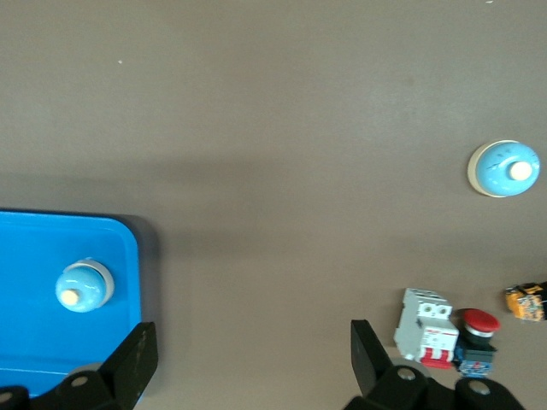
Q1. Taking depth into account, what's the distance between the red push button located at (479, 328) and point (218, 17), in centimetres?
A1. approx 46.3 centimetres

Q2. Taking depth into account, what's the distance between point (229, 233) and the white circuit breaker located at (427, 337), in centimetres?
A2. approx 25.1 centimetres

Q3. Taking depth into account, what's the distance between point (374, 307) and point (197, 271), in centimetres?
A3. approx 22.9 centimetres

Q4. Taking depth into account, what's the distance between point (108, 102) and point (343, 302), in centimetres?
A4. approx 37.4 centimetres

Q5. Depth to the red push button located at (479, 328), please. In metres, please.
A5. That's 0.383 metres.

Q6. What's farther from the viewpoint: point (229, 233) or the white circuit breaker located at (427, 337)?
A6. Point (229, 233) sits farther back.

